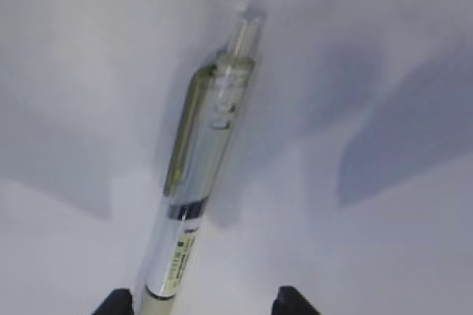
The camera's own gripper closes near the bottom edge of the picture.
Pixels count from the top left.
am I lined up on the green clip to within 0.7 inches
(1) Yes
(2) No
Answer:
(2) No
